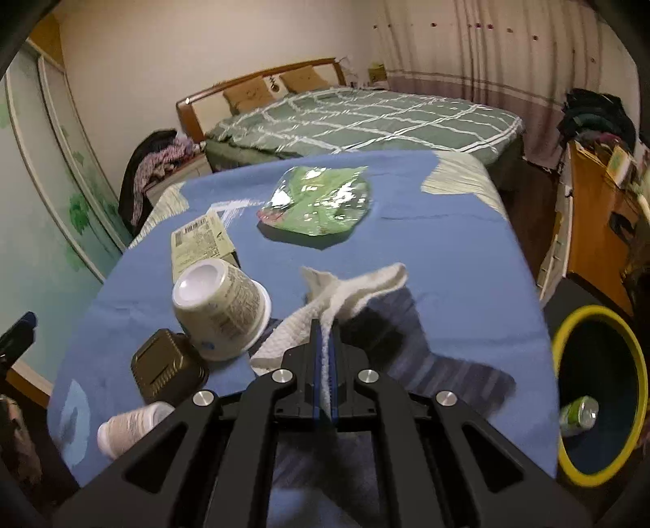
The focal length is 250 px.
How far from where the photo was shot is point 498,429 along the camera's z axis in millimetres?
110

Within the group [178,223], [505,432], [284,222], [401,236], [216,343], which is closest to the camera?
[505,432]

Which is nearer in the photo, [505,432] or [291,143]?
[505,432]

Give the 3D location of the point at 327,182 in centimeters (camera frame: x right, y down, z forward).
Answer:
(0.7, -10.8, 31.3)

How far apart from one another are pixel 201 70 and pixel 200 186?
86.83 inches

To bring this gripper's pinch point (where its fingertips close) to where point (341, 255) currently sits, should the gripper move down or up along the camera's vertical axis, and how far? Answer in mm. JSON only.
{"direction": "up", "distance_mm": 47}

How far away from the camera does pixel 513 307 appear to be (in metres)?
0.17

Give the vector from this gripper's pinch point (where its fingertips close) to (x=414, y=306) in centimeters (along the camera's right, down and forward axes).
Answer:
(7.5, -0.3, 6.5)

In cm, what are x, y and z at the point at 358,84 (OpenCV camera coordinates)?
(48.2, -240.3, 265.1)

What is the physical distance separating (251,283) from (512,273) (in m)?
0.25

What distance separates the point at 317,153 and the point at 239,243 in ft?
2.52

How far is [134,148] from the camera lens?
1581mm

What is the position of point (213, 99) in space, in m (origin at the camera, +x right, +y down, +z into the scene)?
(-1.002, -1.534, 1.769)

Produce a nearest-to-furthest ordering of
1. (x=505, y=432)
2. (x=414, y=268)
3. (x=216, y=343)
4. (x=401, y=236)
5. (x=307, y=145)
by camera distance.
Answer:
(x=505, y=432) < (x=216, y=343) < (x=414, y=268) < (x=401, y=236) < (x=307, y=145)

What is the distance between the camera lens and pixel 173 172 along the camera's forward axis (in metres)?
1.62

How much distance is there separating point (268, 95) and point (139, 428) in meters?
2.55

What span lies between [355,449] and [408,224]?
0.738 feet

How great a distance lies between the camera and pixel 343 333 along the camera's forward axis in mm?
190

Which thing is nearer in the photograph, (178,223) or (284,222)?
(284,222)

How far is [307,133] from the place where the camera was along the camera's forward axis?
123.5 centimetres

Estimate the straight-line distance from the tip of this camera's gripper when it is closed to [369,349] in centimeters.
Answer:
6.4

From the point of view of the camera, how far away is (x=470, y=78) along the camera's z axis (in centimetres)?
175.6

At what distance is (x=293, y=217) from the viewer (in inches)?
11.24

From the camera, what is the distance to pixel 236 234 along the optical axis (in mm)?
319

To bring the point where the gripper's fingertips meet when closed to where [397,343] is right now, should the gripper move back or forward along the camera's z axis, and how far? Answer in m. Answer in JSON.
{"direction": "forward", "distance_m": 0.046}

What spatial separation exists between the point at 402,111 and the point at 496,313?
5.301 ft

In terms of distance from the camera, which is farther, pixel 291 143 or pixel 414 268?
pixel 291 143
